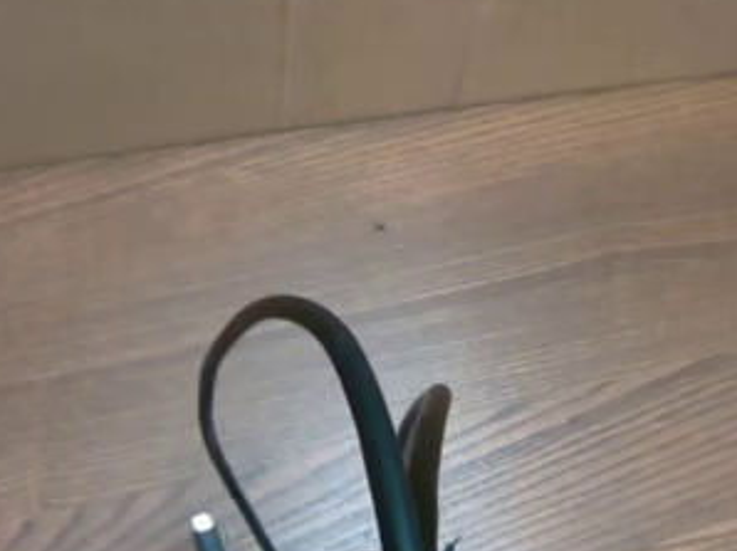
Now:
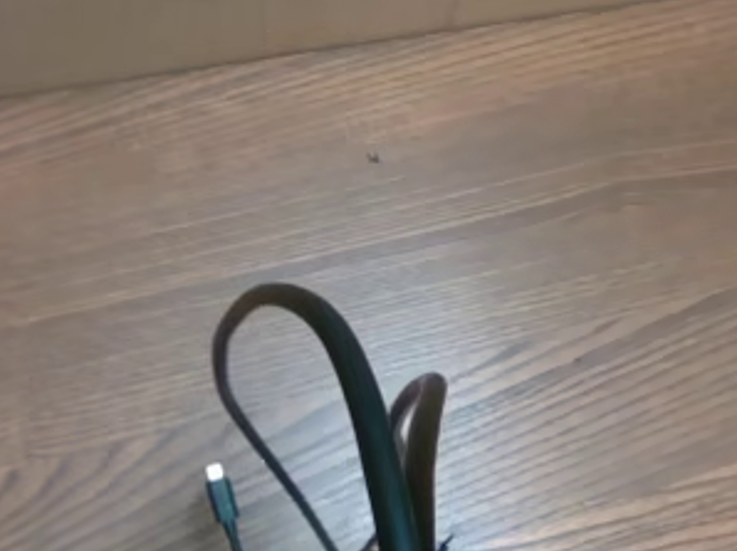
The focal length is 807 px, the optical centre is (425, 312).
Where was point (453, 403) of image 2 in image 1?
[454, 459]
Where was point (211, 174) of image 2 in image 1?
[227, 239]
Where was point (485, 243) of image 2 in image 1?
[485, 307]
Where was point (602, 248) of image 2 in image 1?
[595, 313]
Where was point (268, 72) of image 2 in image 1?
[282, 146]
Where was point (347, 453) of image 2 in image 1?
[354, 504]
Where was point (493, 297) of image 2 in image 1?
[492, 359]
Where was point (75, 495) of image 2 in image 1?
[89, 544]
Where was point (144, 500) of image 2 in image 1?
[156, 550]
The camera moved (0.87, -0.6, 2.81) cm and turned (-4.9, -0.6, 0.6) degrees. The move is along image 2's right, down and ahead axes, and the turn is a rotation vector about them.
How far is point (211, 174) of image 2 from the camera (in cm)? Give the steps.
In image 1: (227, 239)
Lens distortion: small
Without the rotation = (227, 239) rotated by (4.9, 0.6, -0.6) degrees = (233, 171)
Disparity in x = 233 - 211 = 22 px
Pixels from centre = 233 - 425 = -192 px
Depth = (focal length × move right - pixels from centre × move ahead) / disparity = (807 × 0.87 - (-192) × 2.81) / 22 = (702.09 - (-539.52)) / 22 = 1241.61 / 22 = 56.4 cm
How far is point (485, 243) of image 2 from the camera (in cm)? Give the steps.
In image 1: (485, 307)
Lens distortion: small
Without the rotation = (485, 307) rotated by (4.9, 0.6, -0.6) degrees = (493, 237)
Disparity in x = 493 - 485 = 8 px, too small to triangulate
Depth ≈ 57.6 cm
